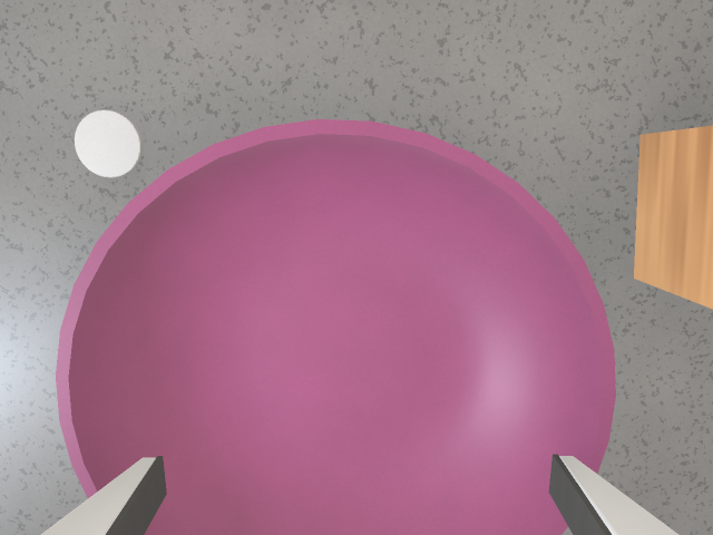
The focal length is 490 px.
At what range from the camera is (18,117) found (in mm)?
136

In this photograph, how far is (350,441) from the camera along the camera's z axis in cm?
15.1

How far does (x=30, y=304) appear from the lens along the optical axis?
146 mm

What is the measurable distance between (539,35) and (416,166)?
0.055 m

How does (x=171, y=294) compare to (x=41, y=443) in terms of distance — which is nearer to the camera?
(x=171, y=294)

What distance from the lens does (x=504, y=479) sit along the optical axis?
0.451 feet

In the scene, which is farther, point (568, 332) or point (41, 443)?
point (41, 443)

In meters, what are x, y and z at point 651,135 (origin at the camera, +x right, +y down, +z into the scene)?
(0.080, -0.036, 0.132)

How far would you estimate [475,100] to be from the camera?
135 millimetres

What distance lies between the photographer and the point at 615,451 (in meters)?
0.156

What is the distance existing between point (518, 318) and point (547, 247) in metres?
0.027

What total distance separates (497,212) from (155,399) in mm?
105

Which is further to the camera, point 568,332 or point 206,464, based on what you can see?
point 206,464

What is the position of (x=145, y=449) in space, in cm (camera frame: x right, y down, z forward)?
(-5.8, 5.0, 13.4)

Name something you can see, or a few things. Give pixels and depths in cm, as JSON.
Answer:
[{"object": "coin", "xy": [108, 144], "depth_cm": 13.5}, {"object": "bowl", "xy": [337, 341], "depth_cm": 14.5}]

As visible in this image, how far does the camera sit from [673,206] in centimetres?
12.4

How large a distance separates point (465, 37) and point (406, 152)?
0.152 ft

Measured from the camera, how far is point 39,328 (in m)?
0.148
